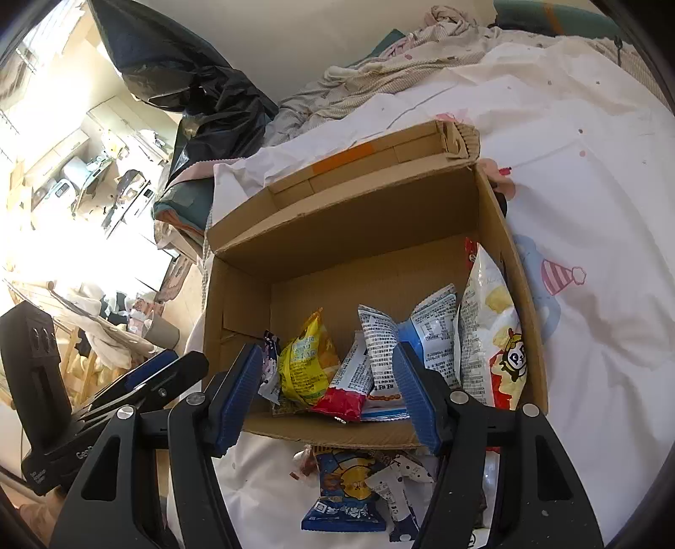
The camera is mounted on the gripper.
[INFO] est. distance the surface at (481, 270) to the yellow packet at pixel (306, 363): 16.0 cm
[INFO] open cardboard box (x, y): (355, 220)
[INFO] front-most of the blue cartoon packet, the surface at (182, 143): The blue cartoon packet
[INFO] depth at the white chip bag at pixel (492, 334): 12.9 cm
